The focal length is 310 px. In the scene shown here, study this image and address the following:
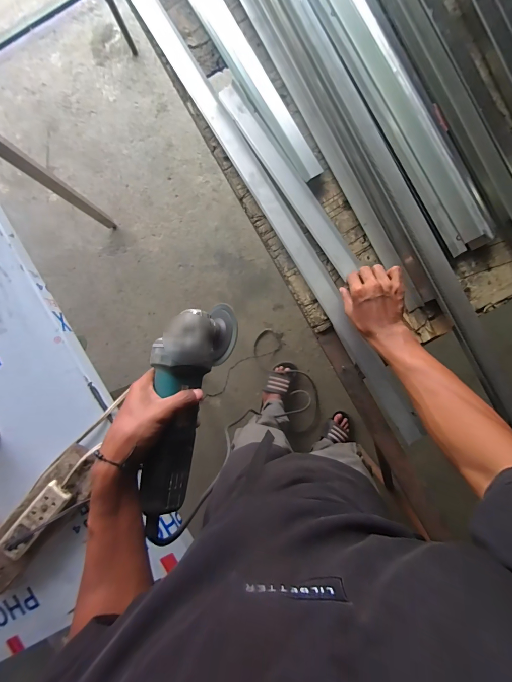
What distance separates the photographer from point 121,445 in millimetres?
346

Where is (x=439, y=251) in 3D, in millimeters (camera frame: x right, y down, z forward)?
(324, -158, 543)

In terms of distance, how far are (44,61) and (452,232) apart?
5.950 ft

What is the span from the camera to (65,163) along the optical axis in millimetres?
1341

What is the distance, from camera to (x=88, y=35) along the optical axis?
1328 mm

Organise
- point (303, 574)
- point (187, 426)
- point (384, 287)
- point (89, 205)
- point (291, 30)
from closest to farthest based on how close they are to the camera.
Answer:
point (303, 574) → point (187, 426) → point (384, 287) → point (291, 30) → point (89, 205)

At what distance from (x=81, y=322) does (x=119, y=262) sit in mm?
328

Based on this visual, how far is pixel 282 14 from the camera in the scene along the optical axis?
21.48 inches

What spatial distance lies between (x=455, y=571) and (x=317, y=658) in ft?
0.447

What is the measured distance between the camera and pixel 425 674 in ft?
0.609

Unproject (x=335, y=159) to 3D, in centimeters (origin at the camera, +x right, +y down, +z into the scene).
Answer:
(14.6, -33.3, 56.3)

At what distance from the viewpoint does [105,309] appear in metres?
1.380

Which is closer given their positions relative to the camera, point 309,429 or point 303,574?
point 303,574

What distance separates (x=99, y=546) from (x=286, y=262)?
498mm

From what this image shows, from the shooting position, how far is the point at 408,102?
1.750ft

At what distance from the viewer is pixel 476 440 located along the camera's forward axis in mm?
343

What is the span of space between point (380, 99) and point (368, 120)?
0.152 feet

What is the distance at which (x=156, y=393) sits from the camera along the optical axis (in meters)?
0.392

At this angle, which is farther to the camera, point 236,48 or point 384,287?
point 236,48

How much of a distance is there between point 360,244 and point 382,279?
0.390 feet

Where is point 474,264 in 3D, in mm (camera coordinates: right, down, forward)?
(405, -142, 569)

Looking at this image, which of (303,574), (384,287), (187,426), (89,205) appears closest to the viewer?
(303,574)

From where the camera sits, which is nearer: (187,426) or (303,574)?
(303,574)
